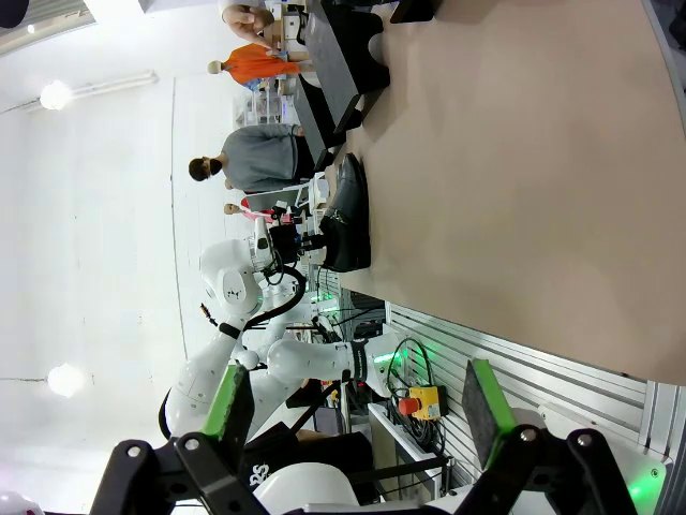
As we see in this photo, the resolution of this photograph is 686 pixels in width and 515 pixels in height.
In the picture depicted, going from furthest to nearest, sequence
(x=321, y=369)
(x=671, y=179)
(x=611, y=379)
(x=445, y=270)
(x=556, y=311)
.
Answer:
1. (x=321, y=369)
2. (x=445, y=270)
3. (x=611, y=379)
4. (x=556, y=311)
5. (x=671, y=179)

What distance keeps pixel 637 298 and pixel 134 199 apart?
5129 mm

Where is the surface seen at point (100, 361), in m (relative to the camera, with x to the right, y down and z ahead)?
(-3.146, 1.236, 4.231)

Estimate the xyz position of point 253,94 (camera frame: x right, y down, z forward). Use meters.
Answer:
(-1.178, -2.220, 4.652)

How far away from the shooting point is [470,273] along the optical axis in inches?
16.89

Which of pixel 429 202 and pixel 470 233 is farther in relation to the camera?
pixel 429 202

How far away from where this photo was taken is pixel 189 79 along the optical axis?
4.57 meters

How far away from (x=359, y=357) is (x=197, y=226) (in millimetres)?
4132

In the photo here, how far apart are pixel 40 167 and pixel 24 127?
72.2cm

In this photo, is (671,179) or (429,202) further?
(429,202)

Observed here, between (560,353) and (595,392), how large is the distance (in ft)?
0.61

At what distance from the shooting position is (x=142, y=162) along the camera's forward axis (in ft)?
14.46

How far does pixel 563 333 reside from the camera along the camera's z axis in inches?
10.80

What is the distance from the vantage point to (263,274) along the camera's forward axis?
0.91 m

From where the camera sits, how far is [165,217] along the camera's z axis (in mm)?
4530

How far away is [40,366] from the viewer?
3.93 m

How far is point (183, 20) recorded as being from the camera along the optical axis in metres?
3.68

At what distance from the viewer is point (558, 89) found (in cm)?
24.5

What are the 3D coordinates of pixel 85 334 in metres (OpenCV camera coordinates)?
(-3.317, 0.884, 4.165)

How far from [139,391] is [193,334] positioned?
3.574 feet

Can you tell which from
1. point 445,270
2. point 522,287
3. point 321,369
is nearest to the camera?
point 522,287

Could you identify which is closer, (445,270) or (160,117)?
(445,270)

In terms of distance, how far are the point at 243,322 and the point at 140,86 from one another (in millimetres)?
4975
